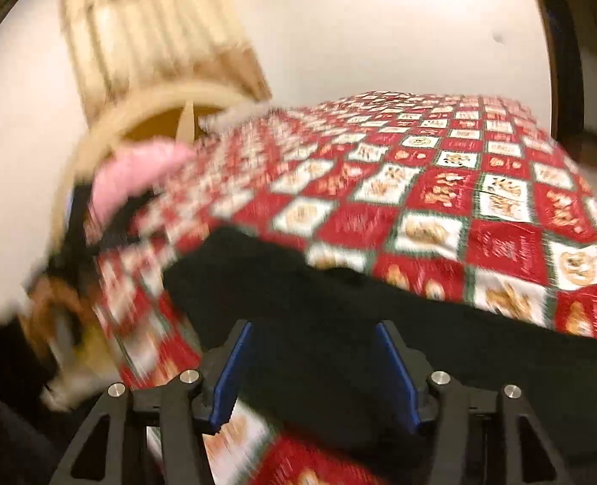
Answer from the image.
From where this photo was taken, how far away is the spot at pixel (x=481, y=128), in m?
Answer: Roughly 0.510 m from the viewpoint.
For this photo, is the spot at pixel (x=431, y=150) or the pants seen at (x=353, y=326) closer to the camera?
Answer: The nearer one is the pants seen at (x=353, y=326).
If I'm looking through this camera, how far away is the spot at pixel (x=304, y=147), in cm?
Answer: 67.3 cm or so.
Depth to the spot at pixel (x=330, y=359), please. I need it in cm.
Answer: That's 16.5 cm.
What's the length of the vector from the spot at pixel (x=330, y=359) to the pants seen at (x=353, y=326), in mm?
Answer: It comes to 34 mm.
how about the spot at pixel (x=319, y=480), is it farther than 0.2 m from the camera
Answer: No.
